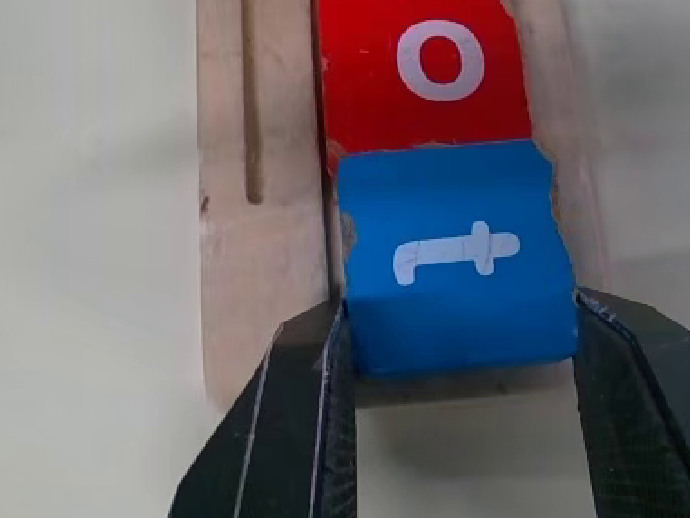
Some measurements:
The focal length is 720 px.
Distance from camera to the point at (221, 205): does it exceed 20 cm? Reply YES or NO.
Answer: NO
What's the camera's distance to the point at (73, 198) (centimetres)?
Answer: 11.8 cm
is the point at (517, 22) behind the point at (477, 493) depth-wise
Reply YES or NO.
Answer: YES
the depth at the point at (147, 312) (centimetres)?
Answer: 11.2 cm
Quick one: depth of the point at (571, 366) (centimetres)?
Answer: 9.8 cm
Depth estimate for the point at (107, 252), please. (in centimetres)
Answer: 11.5 cm
